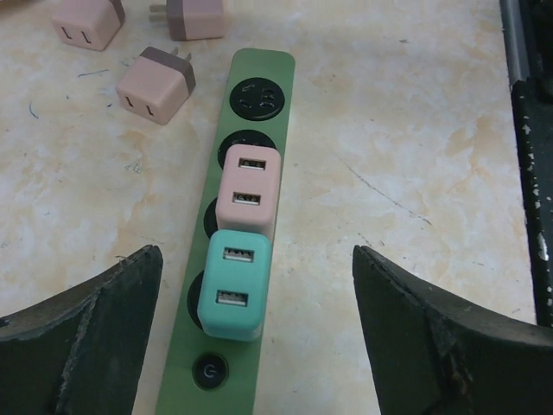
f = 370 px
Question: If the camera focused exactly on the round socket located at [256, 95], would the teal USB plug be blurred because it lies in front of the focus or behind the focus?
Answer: in front of the focus

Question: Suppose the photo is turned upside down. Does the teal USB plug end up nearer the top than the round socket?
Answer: yes

